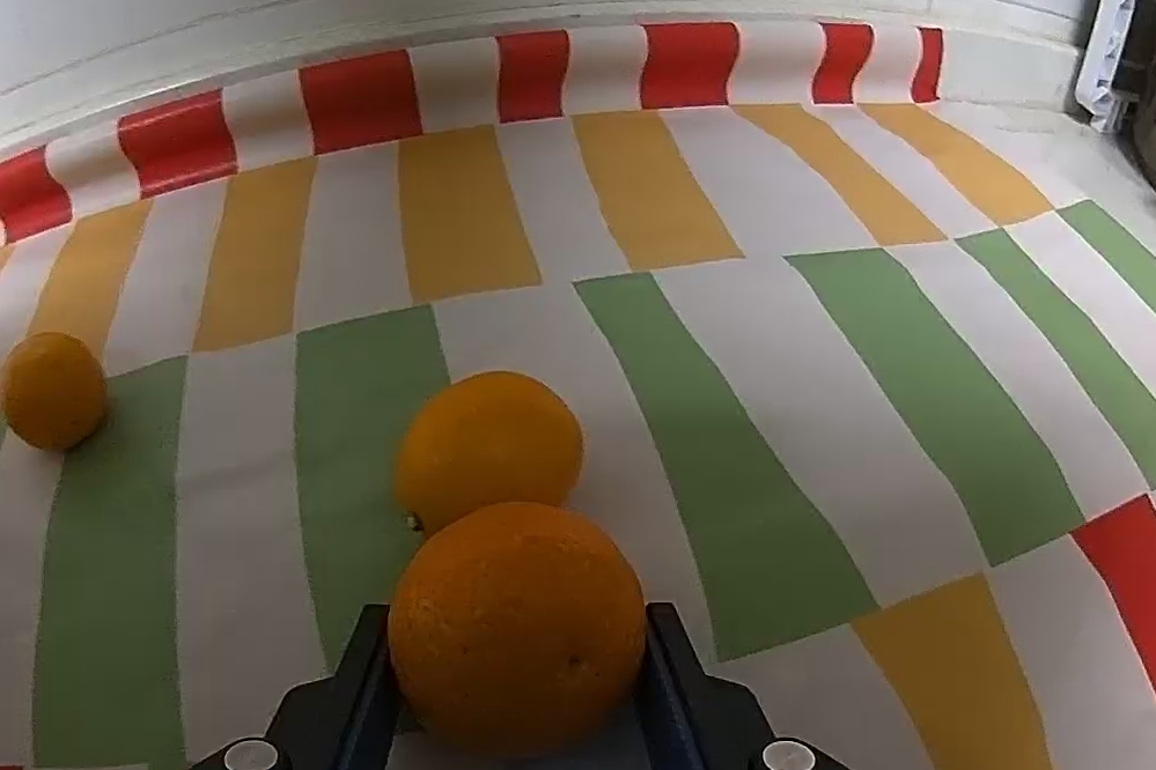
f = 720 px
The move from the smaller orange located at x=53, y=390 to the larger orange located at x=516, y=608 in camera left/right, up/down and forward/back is 11.7 centimeters right, 3.5 centimeters down and 5.6 centimeters back.
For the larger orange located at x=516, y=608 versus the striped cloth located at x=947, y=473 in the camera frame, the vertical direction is down.
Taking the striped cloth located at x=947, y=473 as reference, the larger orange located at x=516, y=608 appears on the left side in the photo.
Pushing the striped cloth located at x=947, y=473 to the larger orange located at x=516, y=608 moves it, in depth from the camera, closer
